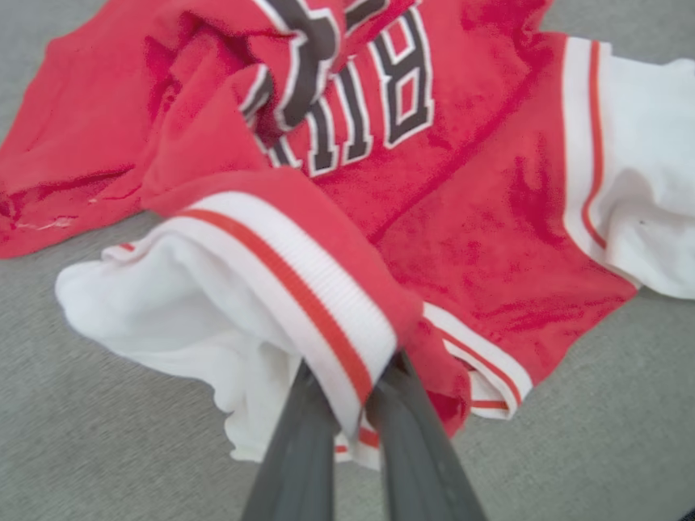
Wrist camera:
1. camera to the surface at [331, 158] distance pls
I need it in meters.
Roughly 0.163 meters from the viewpoint.
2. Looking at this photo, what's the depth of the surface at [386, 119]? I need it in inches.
Maybe 6.5 inches.
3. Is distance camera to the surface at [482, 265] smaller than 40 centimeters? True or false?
true
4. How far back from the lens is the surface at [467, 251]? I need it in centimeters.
17.5 centimeters, roughly.
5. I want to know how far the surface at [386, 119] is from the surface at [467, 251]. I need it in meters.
approx 0.067 meters
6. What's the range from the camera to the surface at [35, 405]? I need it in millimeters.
Roughly 177 millimeters from the viewpoint.
